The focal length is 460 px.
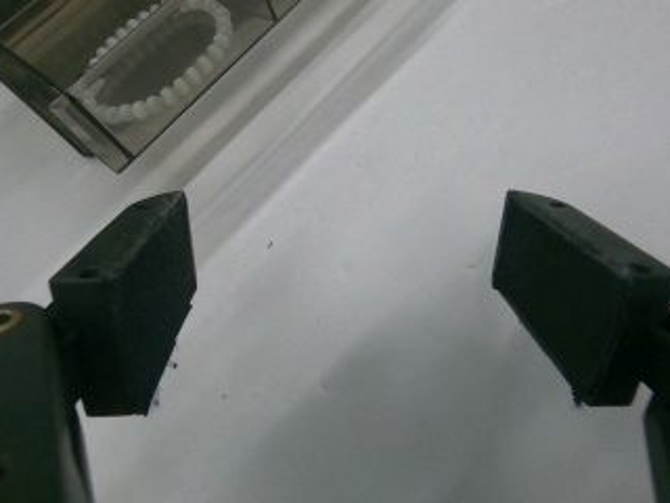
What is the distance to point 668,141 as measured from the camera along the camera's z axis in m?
0.128

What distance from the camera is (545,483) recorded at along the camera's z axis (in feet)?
0.317

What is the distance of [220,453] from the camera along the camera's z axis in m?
0.121

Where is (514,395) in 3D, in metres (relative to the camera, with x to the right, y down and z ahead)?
(0.042, 0.034, 0.107)

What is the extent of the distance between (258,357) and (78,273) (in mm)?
71

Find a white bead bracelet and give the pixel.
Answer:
(162, 55)

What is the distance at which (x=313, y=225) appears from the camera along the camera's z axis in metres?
0.152

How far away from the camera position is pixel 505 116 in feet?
0.491

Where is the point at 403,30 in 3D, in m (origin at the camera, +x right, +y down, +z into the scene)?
(0.028, -0.092, 0.189)

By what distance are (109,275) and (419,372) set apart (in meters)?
0.078

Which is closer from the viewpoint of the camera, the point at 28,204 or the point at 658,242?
the point at 658,242

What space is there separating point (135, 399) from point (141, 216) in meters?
0.036

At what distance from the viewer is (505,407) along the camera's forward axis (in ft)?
0.349

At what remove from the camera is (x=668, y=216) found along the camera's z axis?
117 millimetres

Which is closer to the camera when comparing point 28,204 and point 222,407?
point 222,407

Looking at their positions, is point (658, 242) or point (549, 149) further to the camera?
point (549, 149)

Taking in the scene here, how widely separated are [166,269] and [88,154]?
6.25 inches

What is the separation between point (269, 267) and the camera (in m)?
0.148
